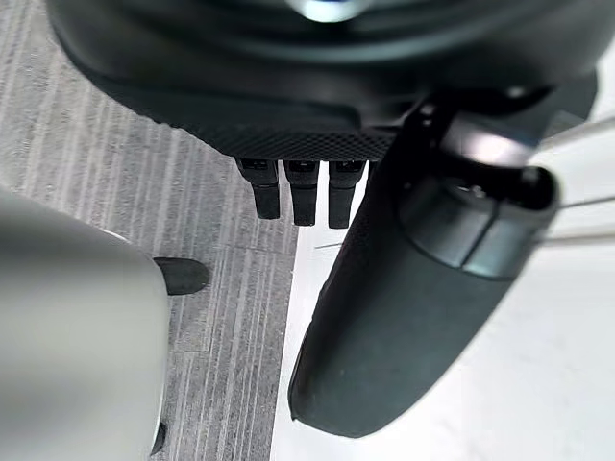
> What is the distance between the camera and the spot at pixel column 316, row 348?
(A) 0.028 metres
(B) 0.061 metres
B
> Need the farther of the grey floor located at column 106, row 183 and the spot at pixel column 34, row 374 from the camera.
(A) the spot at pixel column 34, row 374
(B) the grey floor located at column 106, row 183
B
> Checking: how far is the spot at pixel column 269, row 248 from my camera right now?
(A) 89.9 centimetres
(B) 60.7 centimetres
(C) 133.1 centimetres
B
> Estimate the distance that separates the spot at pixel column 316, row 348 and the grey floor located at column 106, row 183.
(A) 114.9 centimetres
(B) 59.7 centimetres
B
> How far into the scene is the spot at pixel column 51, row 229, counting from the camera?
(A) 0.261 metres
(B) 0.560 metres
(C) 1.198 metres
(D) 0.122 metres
D
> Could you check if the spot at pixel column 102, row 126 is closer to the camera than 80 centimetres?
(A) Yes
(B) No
A
